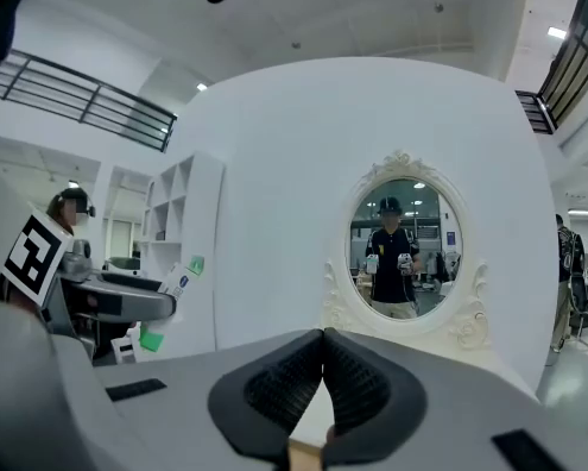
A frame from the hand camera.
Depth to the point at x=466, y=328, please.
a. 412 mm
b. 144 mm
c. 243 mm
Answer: a
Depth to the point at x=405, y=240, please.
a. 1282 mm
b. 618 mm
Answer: b
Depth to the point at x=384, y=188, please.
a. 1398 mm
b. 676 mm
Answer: b
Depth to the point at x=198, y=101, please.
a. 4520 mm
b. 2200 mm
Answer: b
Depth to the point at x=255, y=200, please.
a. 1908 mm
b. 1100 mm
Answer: b
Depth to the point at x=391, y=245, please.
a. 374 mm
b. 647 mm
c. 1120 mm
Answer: b
